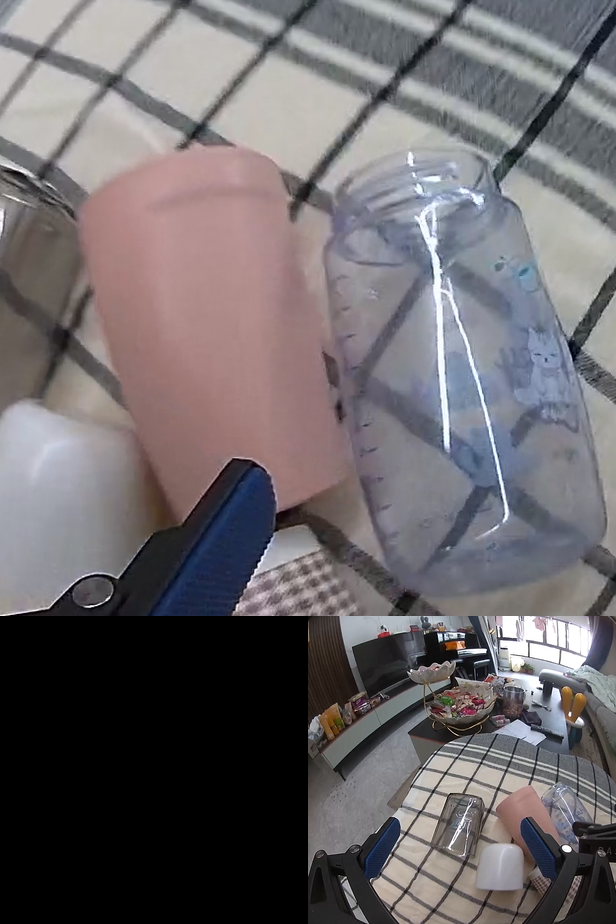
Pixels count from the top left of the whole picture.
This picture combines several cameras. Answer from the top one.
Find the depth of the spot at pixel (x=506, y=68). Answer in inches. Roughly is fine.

9 inches

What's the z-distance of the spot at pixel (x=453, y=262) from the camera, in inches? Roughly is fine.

6 inches

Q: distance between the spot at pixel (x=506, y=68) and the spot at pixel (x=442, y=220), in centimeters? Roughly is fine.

11 centimeters

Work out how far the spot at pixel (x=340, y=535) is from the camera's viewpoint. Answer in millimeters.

209 millimeters

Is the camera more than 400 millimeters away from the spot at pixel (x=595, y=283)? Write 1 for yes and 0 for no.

0

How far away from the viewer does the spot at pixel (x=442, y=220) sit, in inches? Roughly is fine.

6 inches

